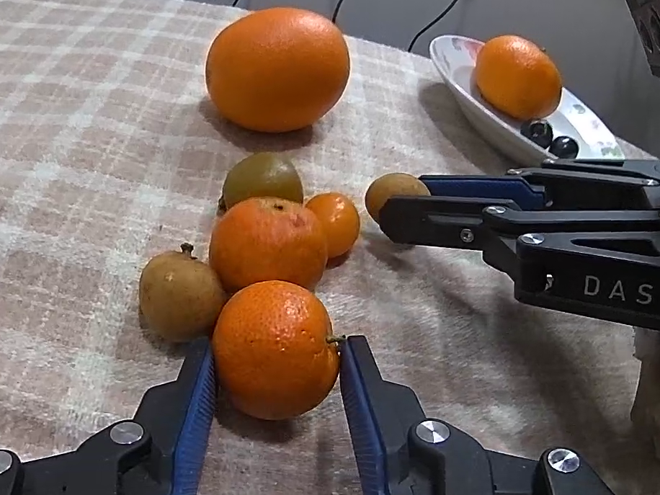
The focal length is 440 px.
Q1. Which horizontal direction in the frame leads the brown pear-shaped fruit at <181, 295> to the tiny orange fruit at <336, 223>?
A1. Right

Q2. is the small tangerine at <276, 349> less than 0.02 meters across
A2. No

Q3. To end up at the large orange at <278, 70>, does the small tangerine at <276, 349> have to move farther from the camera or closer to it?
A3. Farther

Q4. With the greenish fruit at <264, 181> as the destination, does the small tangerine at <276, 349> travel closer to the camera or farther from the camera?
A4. Farther

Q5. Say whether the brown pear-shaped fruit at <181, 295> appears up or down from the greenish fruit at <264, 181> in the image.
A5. Down

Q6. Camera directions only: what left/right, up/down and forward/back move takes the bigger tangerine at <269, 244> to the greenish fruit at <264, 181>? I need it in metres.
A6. Left by 0.003 meters; up by 0.023 meters; forward by 0.035 meters

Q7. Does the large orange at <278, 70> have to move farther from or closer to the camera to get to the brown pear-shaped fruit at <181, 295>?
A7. Closer

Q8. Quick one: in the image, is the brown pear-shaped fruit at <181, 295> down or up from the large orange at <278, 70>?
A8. Down

